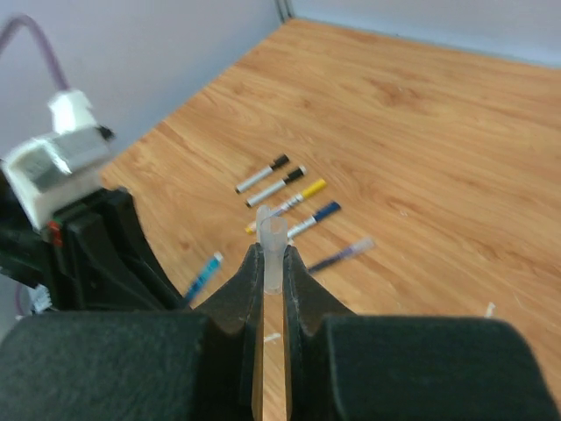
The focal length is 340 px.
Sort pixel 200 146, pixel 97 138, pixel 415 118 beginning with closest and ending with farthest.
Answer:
1. pixel 97 138
2. pixel 415 118
3. pixel 200 146

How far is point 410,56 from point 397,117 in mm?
172

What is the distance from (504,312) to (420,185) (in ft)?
0.63

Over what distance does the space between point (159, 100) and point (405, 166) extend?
598 millimetres

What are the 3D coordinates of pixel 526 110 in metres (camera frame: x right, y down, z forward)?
(0.367, -0.144, 0.498)

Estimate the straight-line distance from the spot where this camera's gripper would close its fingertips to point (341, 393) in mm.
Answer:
117

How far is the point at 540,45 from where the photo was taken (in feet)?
1.80

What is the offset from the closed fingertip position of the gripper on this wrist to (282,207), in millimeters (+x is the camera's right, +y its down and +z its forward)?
(13, -21, 369)

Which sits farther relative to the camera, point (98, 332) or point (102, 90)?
point (102, 90)

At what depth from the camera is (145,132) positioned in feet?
2.72

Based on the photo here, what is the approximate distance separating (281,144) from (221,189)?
136 millimetres

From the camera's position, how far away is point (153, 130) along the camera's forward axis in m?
0.77

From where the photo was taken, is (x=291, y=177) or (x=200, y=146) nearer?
(x=291, y=177)

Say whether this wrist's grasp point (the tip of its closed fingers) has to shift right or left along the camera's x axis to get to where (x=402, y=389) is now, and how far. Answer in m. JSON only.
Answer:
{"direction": "right", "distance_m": 0.017}

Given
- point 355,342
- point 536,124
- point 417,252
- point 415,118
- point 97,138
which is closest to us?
point 355,342

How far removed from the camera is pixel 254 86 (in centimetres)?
75.2

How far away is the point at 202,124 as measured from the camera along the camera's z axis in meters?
0.72

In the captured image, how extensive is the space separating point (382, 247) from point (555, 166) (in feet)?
0.81

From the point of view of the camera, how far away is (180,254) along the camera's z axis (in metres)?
0.54

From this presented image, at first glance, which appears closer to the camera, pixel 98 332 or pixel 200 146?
pixel 98 332

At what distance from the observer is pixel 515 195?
42.8 cm

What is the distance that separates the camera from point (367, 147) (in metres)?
0.55

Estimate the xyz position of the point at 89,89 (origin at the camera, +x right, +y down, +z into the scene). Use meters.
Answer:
(-0.394, -0.249, 0.706)

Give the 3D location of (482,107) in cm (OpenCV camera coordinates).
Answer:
(31.9, -15.7, 52.6)

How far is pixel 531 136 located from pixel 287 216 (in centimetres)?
36.1

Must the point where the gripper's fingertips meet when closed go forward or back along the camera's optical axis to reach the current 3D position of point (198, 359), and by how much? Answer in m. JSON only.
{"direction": "back", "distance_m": 0.117}

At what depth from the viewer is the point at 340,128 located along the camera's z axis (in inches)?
23.37
